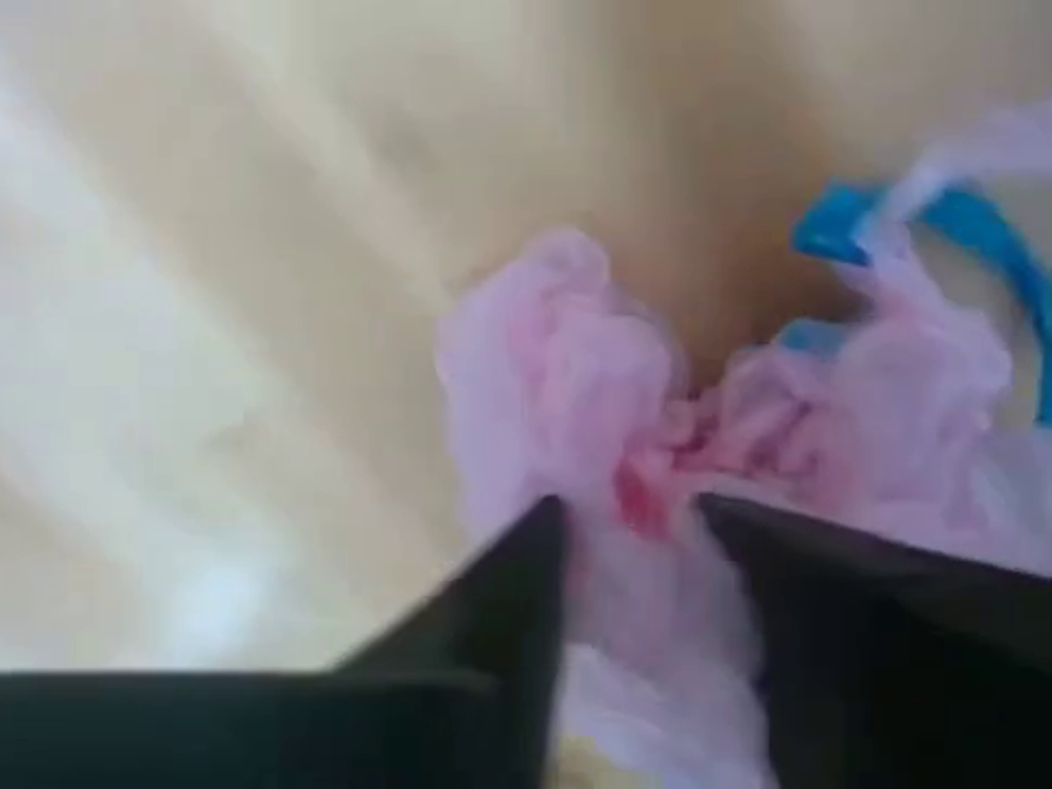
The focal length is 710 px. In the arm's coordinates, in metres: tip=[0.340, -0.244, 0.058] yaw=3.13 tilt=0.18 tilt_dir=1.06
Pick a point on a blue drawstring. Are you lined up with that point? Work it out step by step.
Blue drawstring: at (976, 242)
Spot straight below the gripper: (631, 353)
Error right in the image ≈ 0.073 m
Error up in the image ≈ 0.025 m
Image right, in the arm's axes = (cos(yaw), sin(yaw)) = (cos(3.13), sin(3.13)) = (-1.000, 0.012)
Image up, in the arm's axes = (-sin(yaw), cos(yaw)) = (-0.012, -1.000)
Move = error right × image right + error up × image up = 0.073 × (-1.000, 0.012) + 0.025 × (-0.012, -1.000) = (-0.073, -0.024) m
Target = tip + move = (0.340, -0.244) + (-0.073, -0.024) = (0.267, -0.268) m
Length of the move = √((-0.073)² + (-0.024)²) = 0.077 m
Lined up (within 0.02 m)? 0.077 ≥ 0.02, so no
